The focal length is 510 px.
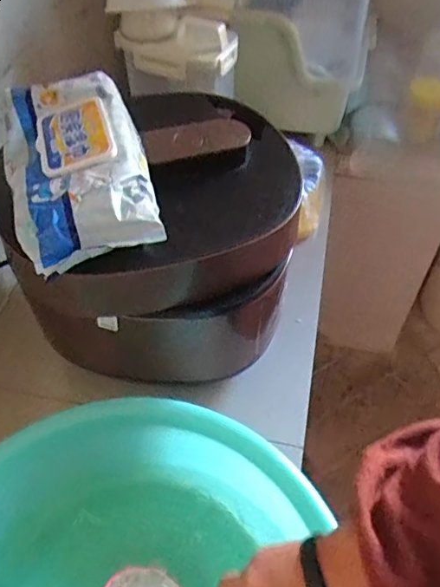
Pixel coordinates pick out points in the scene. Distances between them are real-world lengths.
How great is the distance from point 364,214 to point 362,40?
0.352m

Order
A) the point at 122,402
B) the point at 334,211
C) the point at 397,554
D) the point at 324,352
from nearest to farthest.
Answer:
the point at 397,554
the point at 122,402
the point at 334,211
the point at 324,352

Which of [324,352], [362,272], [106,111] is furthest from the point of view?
[324,352]

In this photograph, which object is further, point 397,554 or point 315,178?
point 315,178

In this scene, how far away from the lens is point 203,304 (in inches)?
18.82

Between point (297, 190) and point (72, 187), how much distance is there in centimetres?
22.6

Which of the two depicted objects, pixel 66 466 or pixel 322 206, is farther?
pixel 322 206

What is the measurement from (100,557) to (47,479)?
9.5 centimetres

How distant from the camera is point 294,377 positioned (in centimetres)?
68.0

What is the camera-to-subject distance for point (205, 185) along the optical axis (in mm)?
481

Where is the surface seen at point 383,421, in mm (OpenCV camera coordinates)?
(446, 351, 1383)

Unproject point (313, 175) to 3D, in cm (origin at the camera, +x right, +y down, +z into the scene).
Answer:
(14.6, -18.4, 79.2)

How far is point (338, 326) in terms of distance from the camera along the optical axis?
4.584 feet

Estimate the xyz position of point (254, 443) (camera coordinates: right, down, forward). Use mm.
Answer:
(32, 141, 477)

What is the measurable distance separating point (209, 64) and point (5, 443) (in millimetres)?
510

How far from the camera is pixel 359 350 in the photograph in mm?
1421

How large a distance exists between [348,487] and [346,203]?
2.309 feet

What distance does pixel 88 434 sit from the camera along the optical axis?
500 millimetres

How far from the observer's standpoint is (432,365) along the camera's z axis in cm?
146.0

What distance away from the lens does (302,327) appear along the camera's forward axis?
72.3cm

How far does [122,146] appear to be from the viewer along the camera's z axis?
0.422 meters

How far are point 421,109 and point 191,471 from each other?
31.49 inches

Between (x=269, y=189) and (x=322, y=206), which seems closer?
(x=269, y=189)
